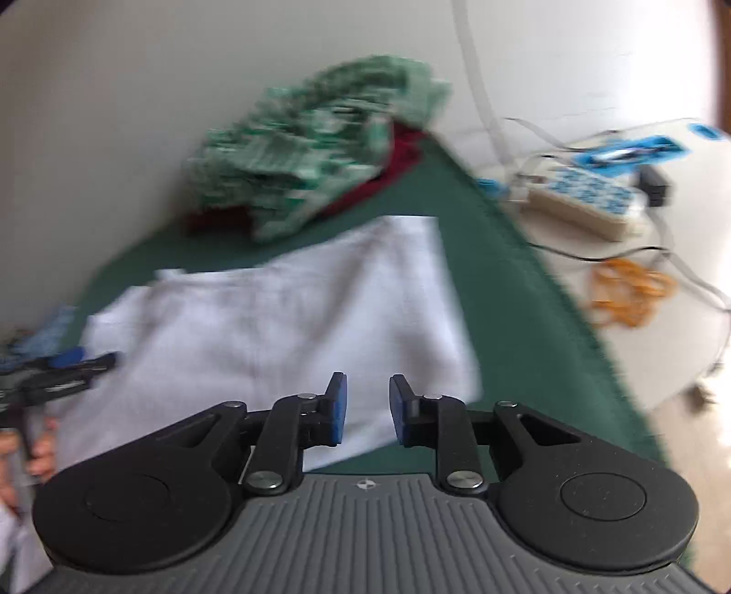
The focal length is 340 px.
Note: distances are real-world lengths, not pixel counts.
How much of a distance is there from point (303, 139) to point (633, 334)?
0.412 m

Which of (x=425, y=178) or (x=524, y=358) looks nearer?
(x=524, y=358)

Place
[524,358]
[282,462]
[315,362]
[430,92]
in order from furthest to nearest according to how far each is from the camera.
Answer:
[430,92]
[315,362]
[524,358]
[282,462]

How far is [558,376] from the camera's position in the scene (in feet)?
0.530

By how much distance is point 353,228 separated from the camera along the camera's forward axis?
32.3 centimetres

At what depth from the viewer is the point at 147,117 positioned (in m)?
0.448

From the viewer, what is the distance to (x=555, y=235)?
0.388 meters

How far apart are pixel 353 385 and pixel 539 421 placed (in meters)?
0.139

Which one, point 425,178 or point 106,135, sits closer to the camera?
point 425,178

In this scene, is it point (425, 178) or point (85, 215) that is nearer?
point (425, 178)

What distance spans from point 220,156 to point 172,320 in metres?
0.236

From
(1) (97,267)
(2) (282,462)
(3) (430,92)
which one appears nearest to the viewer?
(2) (282,462)

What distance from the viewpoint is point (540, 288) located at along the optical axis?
20.3 cm

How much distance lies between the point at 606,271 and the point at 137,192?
804 mm

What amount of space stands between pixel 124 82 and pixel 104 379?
50.3 centimetres

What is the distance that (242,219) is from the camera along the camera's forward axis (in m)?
0.416

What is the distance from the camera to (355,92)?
1.163 ft

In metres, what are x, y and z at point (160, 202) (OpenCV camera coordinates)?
(-0.418, -0.198, 0.575)

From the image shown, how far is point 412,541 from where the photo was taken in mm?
41

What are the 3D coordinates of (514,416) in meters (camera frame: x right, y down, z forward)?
(0.039, 0.031, 0.078)

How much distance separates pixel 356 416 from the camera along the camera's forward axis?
0.190 meters

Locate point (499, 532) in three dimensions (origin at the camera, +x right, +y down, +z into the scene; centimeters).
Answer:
(2.1, 3.7, 4.1)

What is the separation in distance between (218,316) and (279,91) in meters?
0.354
